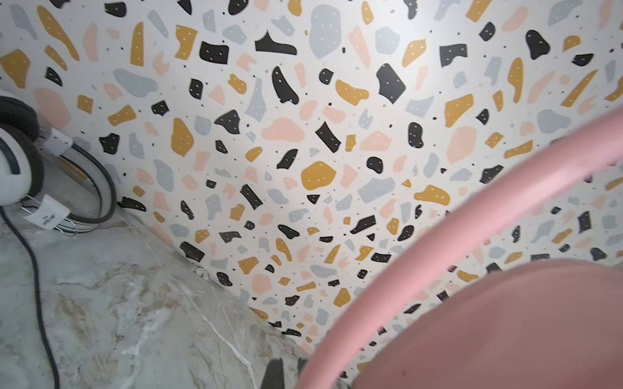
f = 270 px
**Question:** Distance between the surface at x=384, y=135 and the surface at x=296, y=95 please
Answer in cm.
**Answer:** about 16.9 cm

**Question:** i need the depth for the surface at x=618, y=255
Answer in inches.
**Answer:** about 26.2 in

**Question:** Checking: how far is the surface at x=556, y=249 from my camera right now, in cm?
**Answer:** about 64.9 cm

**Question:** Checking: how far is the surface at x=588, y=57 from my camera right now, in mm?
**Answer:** about 481 mm

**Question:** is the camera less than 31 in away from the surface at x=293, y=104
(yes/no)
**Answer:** yes

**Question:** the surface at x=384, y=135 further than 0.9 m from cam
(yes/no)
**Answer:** no

